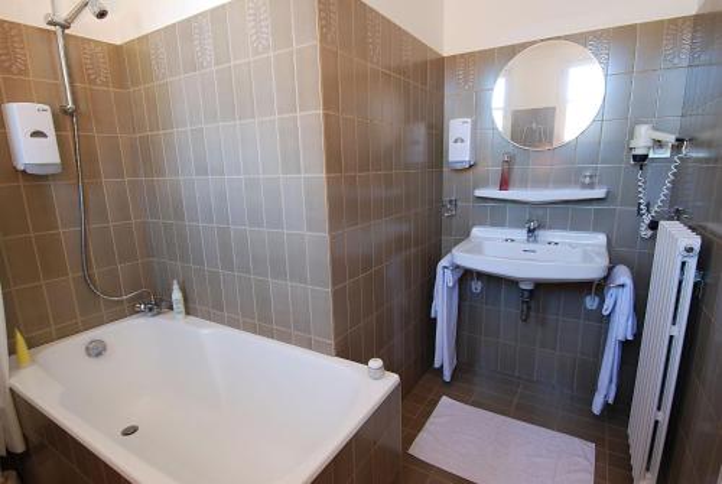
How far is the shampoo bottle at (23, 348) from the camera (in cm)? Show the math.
Endpoints: (18, 329), (23, 367)
True size ≈ 16.2 cm
Size in pixels = √((23 − 18)² + (367 − 329)²) = 38 px
Focal length ≈ 360 px
Distance = focal length × true size / size in pixels = 360 × 16.2 / 38 = 153.5 cm
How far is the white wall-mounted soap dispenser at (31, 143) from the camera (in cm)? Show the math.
Endpoints: (25, 102), (39, 175)
True size ≈ 30.0 cm
Size in pixels = √((39 − 25)² + (175 − 102)²) = 74 px
Distance = focal length × true size / size in pixels = 360 × 30.0 / 74 = 145.9 cm
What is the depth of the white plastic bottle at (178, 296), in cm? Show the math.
Endpoints: (175, 279), (181, 317)
True size ≈ 20.0 cm
Size in pixels = √((181 − 175)² + (317 − 279)²) = 38 px
Distance = focal length × true size / size in pixels = 360 × 20.0 / 38 = 189.5 cm
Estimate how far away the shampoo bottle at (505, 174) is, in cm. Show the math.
Endpoints: (507, 153), (503, 191)
True size ≈ 20.8 cm
Size in pixels = √((507 − 503)² + (191 − 153)²) = 38 px
Distance = focal length × true size / size in pixels = 360 × 20.8 / 38 = 197.1 cm
